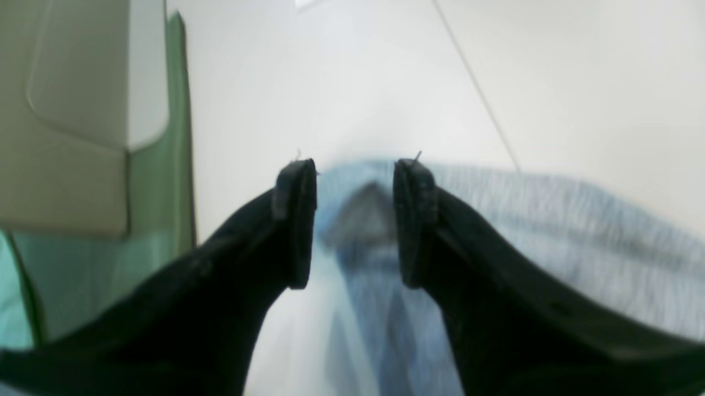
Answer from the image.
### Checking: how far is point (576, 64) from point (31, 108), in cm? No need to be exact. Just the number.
49

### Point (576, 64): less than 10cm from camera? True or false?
False

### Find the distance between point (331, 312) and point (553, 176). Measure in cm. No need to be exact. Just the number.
19

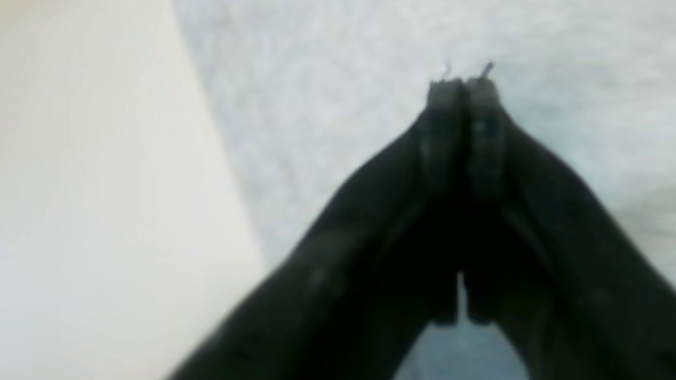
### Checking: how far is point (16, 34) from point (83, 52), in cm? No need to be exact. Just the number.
4

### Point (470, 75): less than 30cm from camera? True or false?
True

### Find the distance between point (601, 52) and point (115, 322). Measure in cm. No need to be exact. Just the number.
20

